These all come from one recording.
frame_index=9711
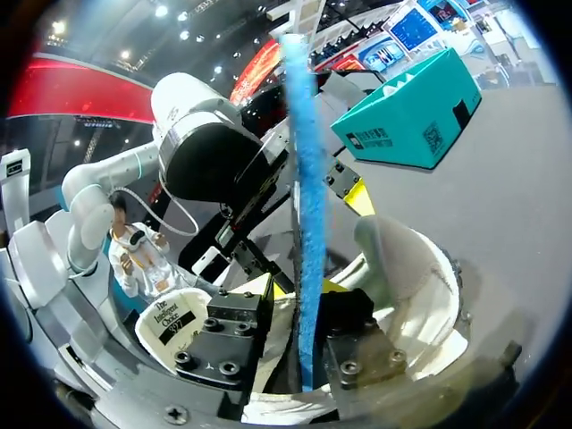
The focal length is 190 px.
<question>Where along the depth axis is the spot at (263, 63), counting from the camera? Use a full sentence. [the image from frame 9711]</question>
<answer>The picture puts the spot at (263, 63) at a depth of 4.575 m.</answer>
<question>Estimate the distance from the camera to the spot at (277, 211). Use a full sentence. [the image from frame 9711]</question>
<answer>Relative to the camera, the spot at (277, 211) sits at a depth of 0.884 m.</answer>
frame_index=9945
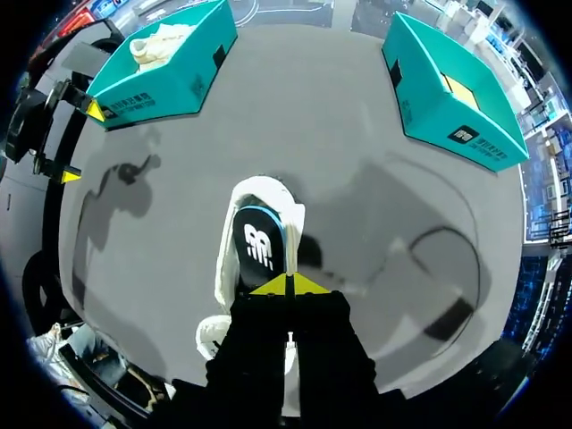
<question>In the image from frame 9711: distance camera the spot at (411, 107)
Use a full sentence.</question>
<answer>From the lens, the spot at (411, 107) is about 0.218 m away.</answer>
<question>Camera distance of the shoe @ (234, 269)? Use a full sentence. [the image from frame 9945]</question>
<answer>The camera sees the shoe @ (234, 269) at a depth of 0.204 m.</answer>
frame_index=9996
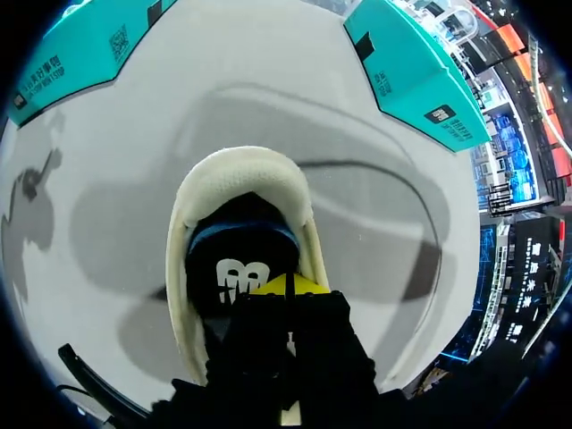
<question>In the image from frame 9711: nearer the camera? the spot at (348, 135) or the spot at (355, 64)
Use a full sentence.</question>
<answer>Looking at the spot at (348, 135) and the spot at (355, 64), the camera sits closer to the spot at (348, 135).</answer>
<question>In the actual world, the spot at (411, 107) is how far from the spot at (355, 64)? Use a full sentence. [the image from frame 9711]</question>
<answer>distance from the spot at (411, 107) to the spot at (355, 64) is roughly 7.417 m</answer>
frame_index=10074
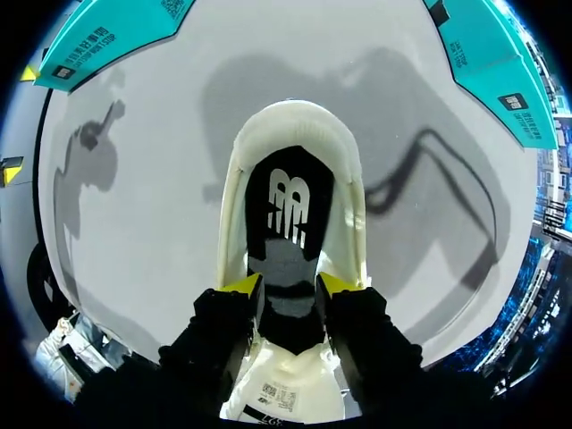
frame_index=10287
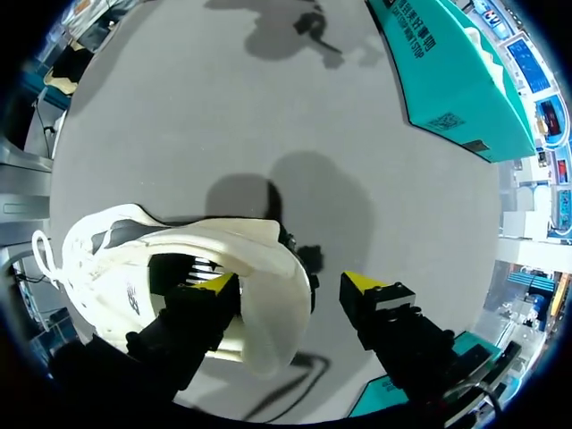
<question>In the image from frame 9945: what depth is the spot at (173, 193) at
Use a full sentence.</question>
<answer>The spot at (173, 193) sits 0.284 m from the camera.</answer>
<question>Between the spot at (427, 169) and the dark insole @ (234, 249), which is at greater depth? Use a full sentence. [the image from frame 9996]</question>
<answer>Between the spot at (427, 169) and the dark insole @ (234, 249), the one lying at greater depth is the spot at (427, 169).</answer>
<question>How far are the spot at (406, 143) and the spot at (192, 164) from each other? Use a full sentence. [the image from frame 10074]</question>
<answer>The real-world distance between the spot at (406, 143) and the spot at (192, 164) is approximately 0.226 m.</answer>
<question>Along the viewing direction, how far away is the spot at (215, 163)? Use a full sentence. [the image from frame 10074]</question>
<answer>Along the camera's viewing axis, the spot at (215, 163) is 0.171 m out.</answer>
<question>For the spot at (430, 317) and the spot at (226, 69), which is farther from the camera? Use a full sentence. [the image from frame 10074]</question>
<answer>Between the spot at (430, 317) and the spot at (226, 69), the more distant from the lens is the spot at (430, 317).</answer>
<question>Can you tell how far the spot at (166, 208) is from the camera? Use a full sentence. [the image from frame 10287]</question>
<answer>The spot at (166, 208) is at a depth of 0.163 m.</answer>
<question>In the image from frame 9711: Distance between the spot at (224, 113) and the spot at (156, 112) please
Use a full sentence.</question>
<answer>The Euclidean distance from the spot at (224, 113) to the spot at (156, 112) measures 0.120 m.</answer>
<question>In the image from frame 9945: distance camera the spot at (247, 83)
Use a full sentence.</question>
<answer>The spot at (247, 83) has a depth from the camera of 0.317 m.</answer>
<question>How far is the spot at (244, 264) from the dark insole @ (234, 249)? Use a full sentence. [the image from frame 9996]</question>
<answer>The straight-line distance between the spot at (244, 264) and the dark insole @ (234, 249) is 0.010 m.</answer>
